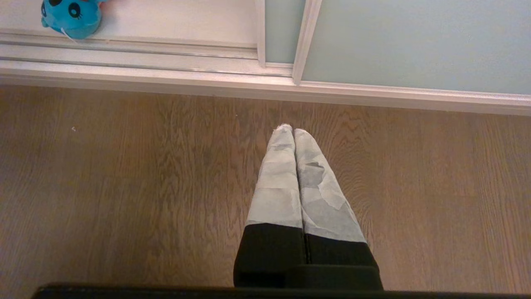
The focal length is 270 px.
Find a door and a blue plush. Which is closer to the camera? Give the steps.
Door: pixel (414, 41), depth: about 45.4 cm
Blue plush: pixel (71, 16), depth: about 56.8 cm
Compare the depths: 45.4 < 56.8
Closer: door
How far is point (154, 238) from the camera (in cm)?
62.5
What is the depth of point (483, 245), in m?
0.66
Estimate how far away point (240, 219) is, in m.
0.62
